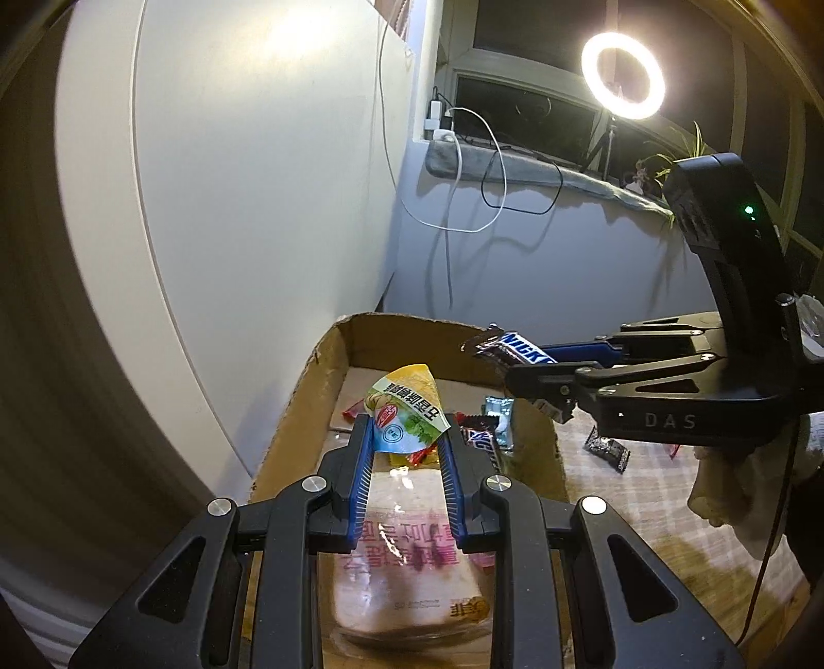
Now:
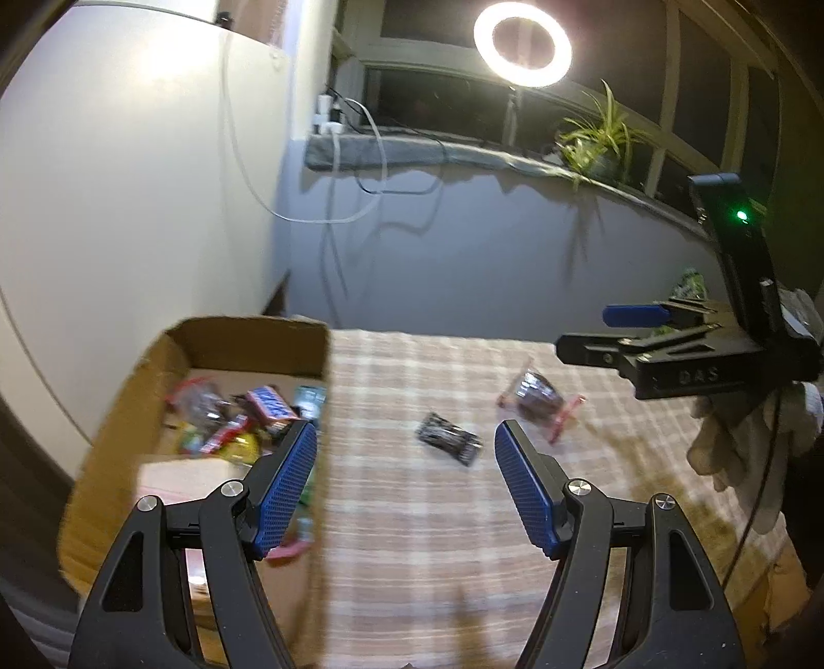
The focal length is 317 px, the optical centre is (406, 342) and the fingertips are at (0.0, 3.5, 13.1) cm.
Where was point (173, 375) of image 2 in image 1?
[337, 373]
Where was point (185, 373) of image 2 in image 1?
[346, 372]
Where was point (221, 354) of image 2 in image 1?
[380, 353]
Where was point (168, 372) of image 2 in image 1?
[334, 369]
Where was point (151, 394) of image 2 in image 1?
[320, 394]
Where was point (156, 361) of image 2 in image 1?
[325, 356]
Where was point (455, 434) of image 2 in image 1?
[614, 446]
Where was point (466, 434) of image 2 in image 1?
[620, 446]
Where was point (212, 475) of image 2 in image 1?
[427, 486]
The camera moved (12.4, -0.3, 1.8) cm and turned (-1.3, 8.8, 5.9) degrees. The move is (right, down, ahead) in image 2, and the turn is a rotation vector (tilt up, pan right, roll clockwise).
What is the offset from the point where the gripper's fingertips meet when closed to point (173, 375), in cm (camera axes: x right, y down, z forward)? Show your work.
In image 1: (337, 373)
Lens distortion: too large to triangulate
Depth by eye ≈ 24.3 cm
Right of the camera ≈ -22.3 cm
Down from the camera ≈ 3.2 cm
Offset = (right, down, depth) - fingertips = (-22.3, 3.2, 24.3) - (0.0, 3.5, 13.1) = (-22.3, -0.3, 11.2) cm
Between the fingers? no
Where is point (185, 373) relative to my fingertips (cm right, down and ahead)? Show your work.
In image 1: (346, 372)
Lens distortion: too large to triangulate
Depth by eye ≈ 26.3 cm
Right of the camera ≈ -22.3 cm
Down from the camera ≈ 3.2 cm
Offset = (right, down, depth) - fingertips = (-22.3, 3.2, 26.3) - (0.0, 3.5, 13.1) = (-22.3, -0.3, 13.2) cm
Between the fingers? no
